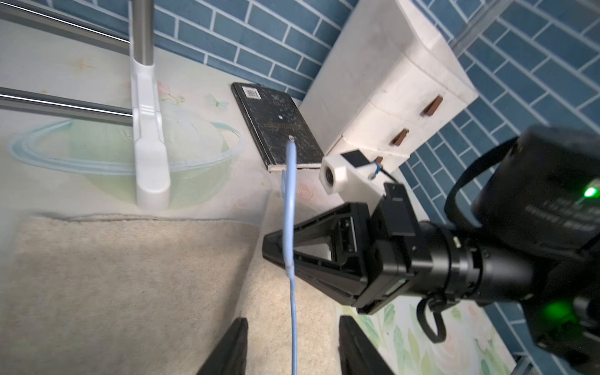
<question>Could you estimate how far the point at (103, 72) is from the camera?
[A] 32 cm
[B] 53 cm
[C] 88 cm</question>
<answer>A</answer>
<question>What distance is there between the point at (493, 237) and the point at (335, 84)?
[A] 39 cm
[B] 73 cm
[C] 21 cm
[D] 12 cm</question>
<answer>A</answer>
<question>Looking at this photo, is the point at (127, 99) farther from the camera than the point at (428, 37)?
[A] Yes
[B] No</question>
<answer>B</answer>
<question>Looking at this photo, is the point at (493, 237) or the point at (532, 21) farther from where the picture was taken?
[A] the point at (532, 21)
[B] the point at (493, 237)</question>
<answer>A</answer>
